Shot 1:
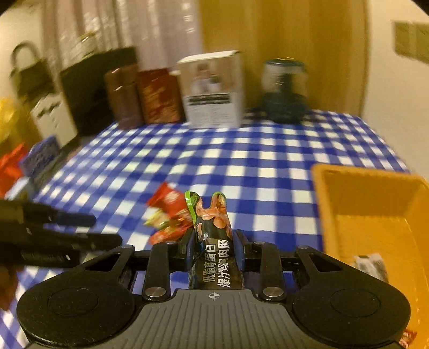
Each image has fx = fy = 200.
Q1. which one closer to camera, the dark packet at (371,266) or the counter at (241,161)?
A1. the dark packet

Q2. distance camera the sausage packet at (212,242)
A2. 12.7 cm

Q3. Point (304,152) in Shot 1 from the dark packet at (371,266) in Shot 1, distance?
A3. 26.6 cm

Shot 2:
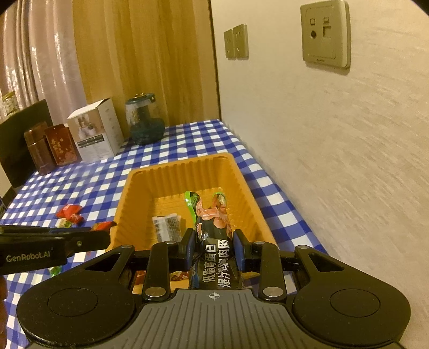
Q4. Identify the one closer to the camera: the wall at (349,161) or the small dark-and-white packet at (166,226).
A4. the wall

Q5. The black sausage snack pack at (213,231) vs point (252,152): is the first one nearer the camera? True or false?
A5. true

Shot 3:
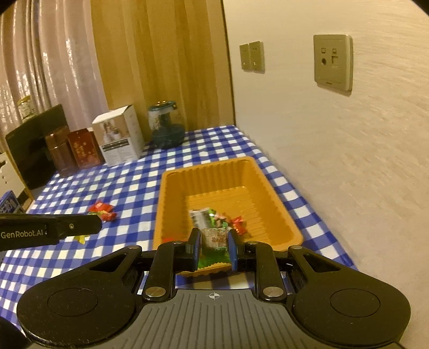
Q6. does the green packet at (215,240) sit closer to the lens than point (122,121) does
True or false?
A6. true

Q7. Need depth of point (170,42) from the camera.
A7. 60.2 cm

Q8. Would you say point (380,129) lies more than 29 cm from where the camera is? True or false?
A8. false

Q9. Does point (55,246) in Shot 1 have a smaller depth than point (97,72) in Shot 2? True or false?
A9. true

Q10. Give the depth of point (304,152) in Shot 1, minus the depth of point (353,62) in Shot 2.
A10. 22.6 cm

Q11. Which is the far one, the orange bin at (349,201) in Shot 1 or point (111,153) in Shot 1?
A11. point (111,153) in Shot 1

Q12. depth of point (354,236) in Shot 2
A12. 20.3 cm

